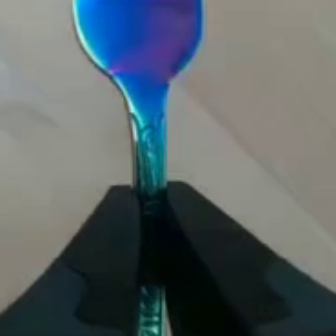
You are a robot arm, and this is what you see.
The real-world distance between the point at 111,40 and the point at 111,257 is approximately 4 centimeters.
Of the point at 111,257 and the fork at 138,15, the one in front from the camera's view is the point at 111,257.
The point at 191,240 has a depth from the camera of 8 centimeters.
The point at 180,6 appears at a camera distance of 10 centimeters.
The point at 111,40 sits 10 centimeters from the camera.
From where the picture was taken, the point at 295,29 is about 18 centimeters away.
